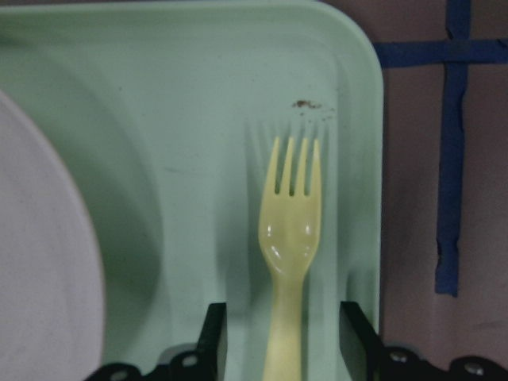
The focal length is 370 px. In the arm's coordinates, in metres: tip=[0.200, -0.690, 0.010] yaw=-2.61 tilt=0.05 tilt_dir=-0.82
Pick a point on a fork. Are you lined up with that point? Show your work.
Fork: at (290, 214)
Going straight down, the gripper lands at: (283, 325)
Error right in the picture ≈ 0.003 m
Error up in the picture ≈ 0.049 m
Picture right, in the arm's axes = (cos(yaw), sin(yaw)) = (cos(-2.61), sin(-2.61)) = (-0.862, -0.507)
Picture up, in the arm's axes = (-sin(yaw), cos(yaw)) = (0.507, -0.862)
Move = error right × picture right + error up × picture up = 0.003 × (-0.862, -0.507) + 0.049 × (0.507, -0.862) = (0.022, -0.044) m
Target = tip + move = (0.200, -0.690) + (0.022, -0.044) = (0.222, -0.734) m
Length of the move = √(0.022² + (-0.044)²) = 0.049 m
Lined up (within 0.02 m)? 0.049 ≥ 0.02, so no
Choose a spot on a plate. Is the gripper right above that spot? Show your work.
Plate: at (51, 321)
Going straight down, the gripper lands at: (283, 325)
Error right in the picture ≈ -0.102 m
Error up in the picture ≈ 0.003 m
Picture right, in the arm's axes = (cos(yaw), sin(yaw)) = (cos(-2.61), sin(-2.61)) = (-0.862, -0.507)
Picture up, in the arm's axes = (-sin(yaw), cos(yaw)) = (0.507, -0.862)
Move = error right × picture right + error up × picture up = -0.102 × (-0.862, -0.507) + 0.003 × (0.507, -0.862) = (0.089, 0.049) m
Target = tip + move = (0.200, -0.690) + (0.089, 0.049) = (0.289, -0.641) m
Length of the move = √(0.089² + 0.049²) = 0.102 m
Lined up (within 0.02 m)? 0.102 ≥ 0.02, so no
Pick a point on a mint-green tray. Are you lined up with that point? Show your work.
Mint-green tray: at (161, 101)
Going straight down, the gripper lands at: (283, 325)
Error right in the picture ≈ -0.049 m
Error up in the picture ≈ 0.097 m
Picture right, in the arm's axes = (cos(yaw), sin(yaw)) = (cos(-2.61), sin(-2.61)) = (-0.862, -0.507)
Picture up, in the arm's axes = (-sin(yaw), cos(yaw)) = (0.507, -0.862)
Move = error right × picture right + error up × picture up = -0.049 × (-0.862, -0.507) + 0.097 × (0.507, -0.862) = (0.091, -0.059) m
Target = tip + move = (0.200, -0.690) + (0.091, -0.059) = (0.291, -0.749) m
Length of the move = √(0.091² + (-0.059)²) = 0.108 m
Lined up (within 0.02 m)? 0.108 ≥ 0.02, so no
